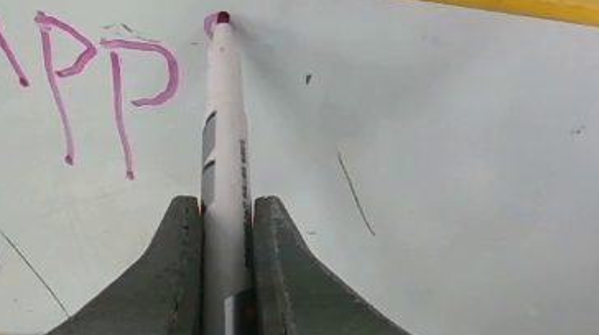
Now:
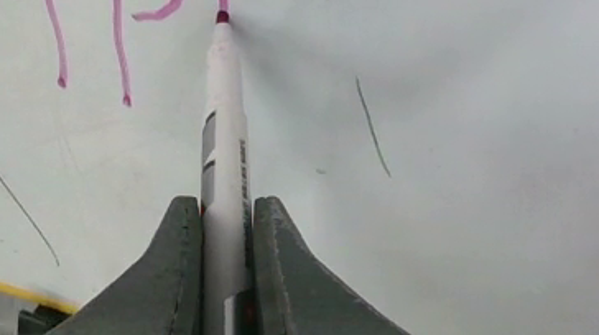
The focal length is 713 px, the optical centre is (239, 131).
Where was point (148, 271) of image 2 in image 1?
on the gripper
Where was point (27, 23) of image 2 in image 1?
[35, 110]
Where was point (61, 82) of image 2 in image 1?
[69, 160]
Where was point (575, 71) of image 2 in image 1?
[530, 139]
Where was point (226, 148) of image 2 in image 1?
moved
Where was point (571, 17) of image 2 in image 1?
[522, 94]
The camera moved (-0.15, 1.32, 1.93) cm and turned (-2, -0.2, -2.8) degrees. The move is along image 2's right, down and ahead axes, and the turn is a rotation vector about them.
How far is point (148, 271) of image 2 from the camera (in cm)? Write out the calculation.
Match in image 1: it moves with the camera, so can't triangulate
Estimated depth ≈ 10.2 cm
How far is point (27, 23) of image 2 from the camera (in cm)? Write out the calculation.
Match in image 1: (35, 110)
Lens distortion: small
Without the rotation = (35, 110) rotated by (2, 0.2, 2.8) degrees = (39, 75)
Disparity in y = 75 - 23 = 52 px
Pixels from centre = 75 - 131 = -56 px
Depth = (focal length · move down - pixels from centre · move ahead) / disparity = (713 · 1.32 - (-56) · 1.93) / 52 = (941.16 - (-108.08)) / 52 = 1049.24 / 52 = 20.2 cm
